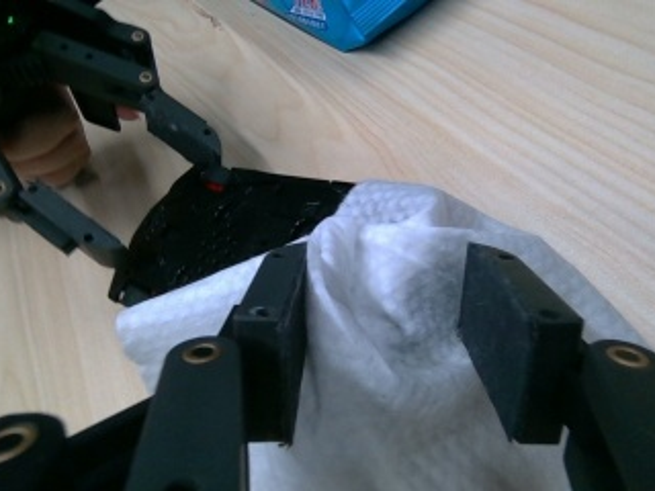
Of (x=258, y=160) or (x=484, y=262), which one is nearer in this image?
(x=484, y=262)

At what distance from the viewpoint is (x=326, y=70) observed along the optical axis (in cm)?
23.9

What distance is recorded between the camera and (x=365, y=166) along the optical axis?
191 mm

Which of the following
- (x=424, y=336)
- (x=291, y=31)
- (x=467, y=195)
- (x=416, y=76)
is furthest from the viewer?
(x=291, y=31)

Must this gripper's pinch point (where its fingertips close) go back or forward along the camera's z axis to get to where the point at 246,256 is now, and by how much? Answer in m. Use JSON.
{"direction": "forward", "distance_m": 0.043}

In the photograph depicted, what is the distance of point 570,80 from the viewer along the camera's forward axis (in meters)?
0.174

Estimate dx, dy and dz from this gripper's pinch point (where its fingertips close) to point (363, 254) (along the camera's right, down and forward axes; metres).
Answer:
(-0.005, -0.005, -0.017)

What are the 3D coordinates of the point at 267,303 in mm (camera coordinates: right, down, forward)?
(-10, 10, 74)

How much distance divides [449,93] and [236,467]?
18.6cm

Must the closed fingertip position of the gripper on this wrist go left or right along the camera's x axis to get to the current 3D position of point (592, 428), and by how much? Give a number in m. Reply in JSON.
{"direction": "right", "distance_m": 0.021}

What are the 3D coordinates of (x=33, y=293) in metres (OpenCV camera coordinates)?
(-0.151, 0.025, 0.233)

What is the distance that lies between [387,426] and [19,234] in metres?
0.272

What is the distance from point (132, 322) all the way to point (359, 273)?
6.3 centimetres

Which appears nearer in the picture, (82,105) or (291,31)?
(82,105)

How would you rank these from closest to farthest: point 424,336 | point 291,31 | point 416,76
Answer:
1. point 424,336
2. point 416,76
3. point 291,31

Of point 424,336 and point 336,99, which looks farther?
point 336,99

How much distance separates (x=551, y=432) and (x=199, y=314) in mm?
78

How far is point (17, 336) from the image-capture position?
0.219 metres

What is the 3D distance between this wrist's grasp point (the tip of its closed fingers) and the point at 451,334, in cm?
2.6

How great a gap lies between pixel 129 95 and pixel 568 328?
190 mm

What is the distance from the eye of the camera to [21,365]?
0.682 feet

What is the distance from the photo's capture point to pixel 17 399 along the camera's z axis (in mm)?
197

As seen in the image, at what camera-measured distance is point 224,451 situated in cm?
4.9

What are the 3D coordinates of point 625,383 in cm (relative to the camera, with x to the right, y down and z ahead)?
(3.9, 1.8, 5.7)

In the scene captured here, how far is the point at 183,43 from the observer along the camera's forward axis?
32.4 cm

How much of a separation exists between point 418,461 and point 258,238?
94mm

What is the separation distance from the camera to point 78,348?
20.0 centimetres
